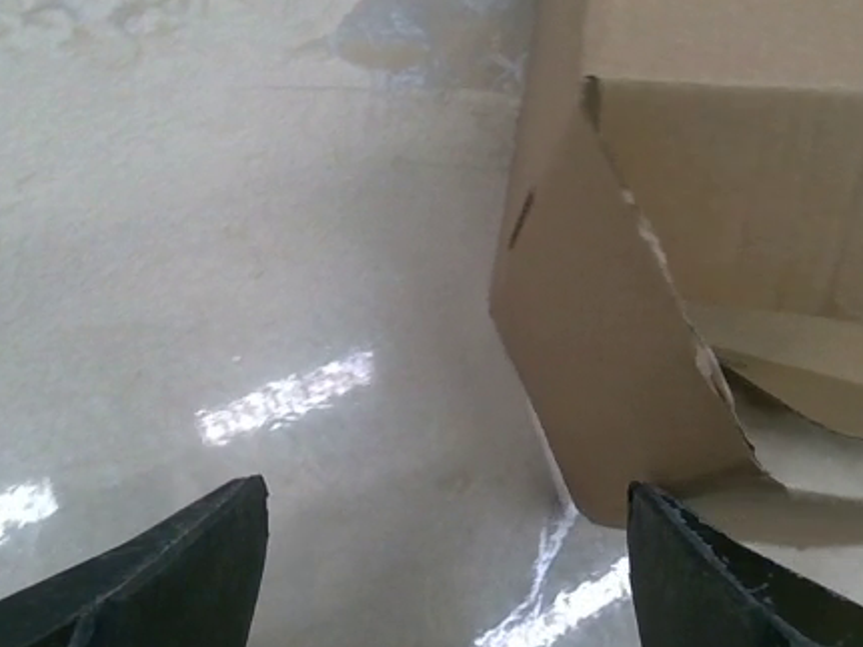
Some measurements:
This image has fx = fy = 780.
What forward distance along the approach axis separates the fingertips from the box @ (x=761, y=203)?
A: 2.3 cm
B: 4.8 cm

A

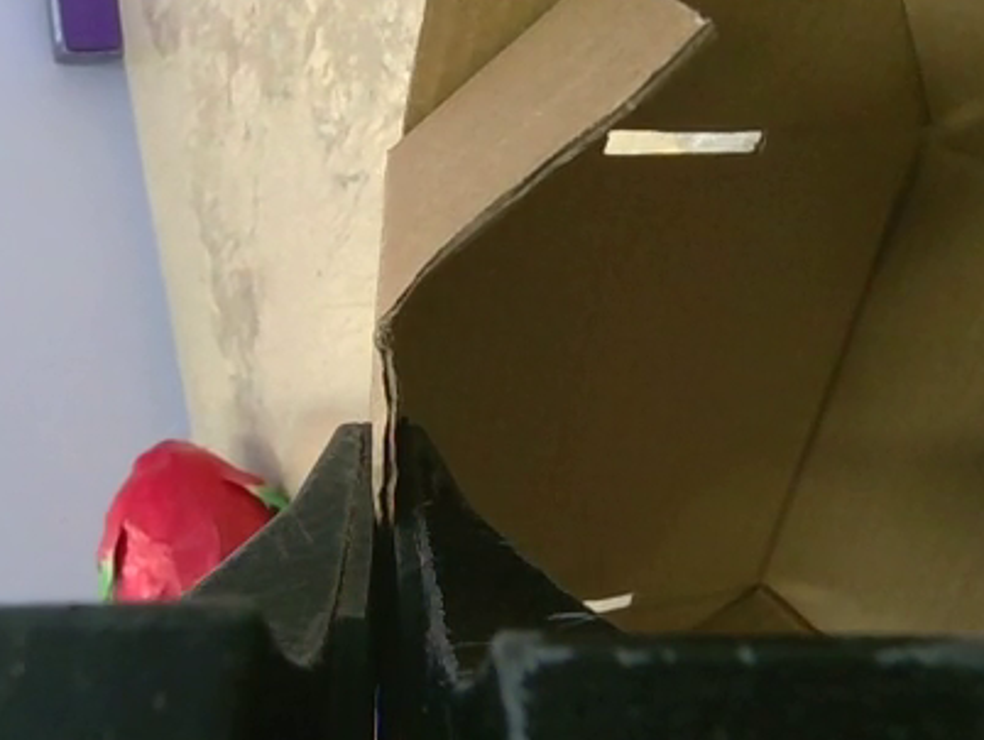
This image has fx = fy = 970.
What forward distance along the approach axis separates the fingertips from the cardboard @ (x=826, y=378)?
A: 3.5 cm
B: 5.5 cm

A

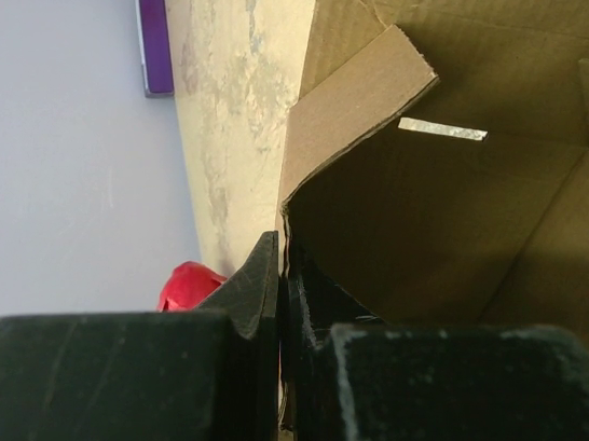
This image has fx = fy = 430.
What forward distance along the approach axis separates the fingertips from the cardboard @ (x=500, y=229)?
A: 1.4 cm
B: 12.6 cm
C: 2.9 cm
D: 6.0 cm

A

